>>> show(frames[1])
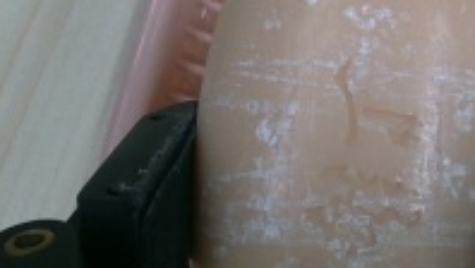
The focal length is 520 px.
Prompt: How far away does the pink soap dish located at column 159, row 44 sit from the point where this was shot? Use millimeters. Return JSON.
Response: {"estimate_mm": 145}

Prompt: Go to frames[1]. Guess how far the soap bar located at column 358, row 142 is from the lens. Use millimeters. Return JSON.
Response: {"estimate_mm": 74}

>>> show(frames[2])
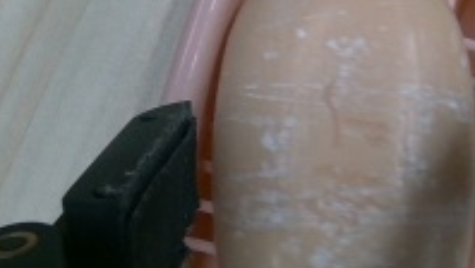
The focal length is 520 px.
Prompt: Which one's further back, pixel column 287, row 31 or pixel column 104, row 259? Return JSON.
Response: {"estimate": "pixel column 287, row 31"}

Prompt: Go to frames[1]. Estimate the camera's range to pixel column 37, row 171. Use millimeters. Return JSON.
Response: {"estimate_mm": 180}

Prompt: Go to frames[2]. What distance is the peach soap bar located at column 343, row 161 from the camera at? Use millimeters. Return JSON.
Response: {"estimate_mm": 100}

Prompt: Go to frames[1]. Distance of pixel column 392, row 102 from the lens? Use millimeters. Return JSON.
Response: {"estimate_mm": 74}

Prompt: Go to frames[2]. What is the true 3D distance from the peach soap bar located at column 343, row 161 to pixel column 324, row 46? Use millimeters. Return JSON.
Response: {"estimate_mm": 23}

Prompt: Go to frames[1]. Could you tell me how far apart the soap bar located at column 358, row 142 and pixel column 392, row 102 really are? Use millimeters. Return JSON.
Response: {"estimate_mm": 8}

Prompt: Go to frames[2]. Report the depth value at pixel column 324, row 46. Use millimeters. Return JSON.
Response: {"estimate_mm": 101}

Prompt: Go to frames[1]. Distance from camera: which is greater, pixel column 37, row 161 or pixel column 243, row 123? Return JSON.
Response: {"estimate": "pixel column 37, row 161"}

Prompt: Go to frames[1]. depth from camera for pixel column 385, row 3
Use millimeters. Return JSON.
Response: {"estimate_mm": 76}

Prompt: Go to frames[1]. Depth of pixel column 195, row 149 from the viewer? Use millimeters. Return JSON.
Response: {"estimate_mm": 89}

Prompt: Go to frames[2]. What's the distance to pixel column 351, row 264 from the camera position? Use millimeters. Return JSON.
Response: {"estimate_mm": 101}

